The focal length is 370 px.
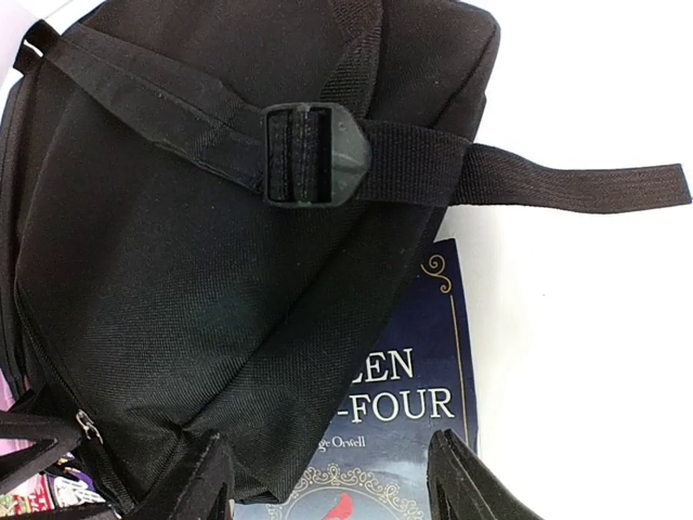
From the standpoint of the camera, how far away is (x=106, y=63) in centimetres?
19.7

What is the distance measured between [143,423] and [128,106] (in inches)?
6.50

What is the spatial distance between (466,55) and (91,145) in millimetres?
205

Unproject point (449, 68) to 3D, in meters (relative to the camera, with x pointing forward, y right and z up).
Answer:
(0.133, 0.045, 0.078)

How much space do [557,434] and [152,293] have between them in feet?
0.659

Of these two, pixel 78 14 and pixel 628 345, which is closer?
pixel 628 345

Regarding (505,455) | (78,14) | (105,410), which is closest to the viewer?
(105,410)

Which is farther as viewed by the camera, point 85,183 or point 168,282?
point 85,183

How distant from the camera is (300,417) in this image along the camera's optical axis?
0.125 metres

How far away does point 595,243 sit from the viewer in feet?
0.531

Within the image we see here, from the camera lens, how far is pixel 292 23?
0.524 ft

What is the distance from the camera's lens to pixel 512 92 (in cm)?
18.6

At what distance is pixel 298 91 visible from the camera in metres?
0.148

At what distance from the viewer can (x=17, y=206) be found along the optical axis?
8.20 inches

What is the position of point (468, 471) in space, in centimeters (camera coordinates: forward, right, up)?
(7.2, 2.9, -4.8)

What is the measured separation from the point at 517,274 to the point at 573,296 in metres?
0.033

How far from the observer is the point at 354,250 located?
0.126 meters
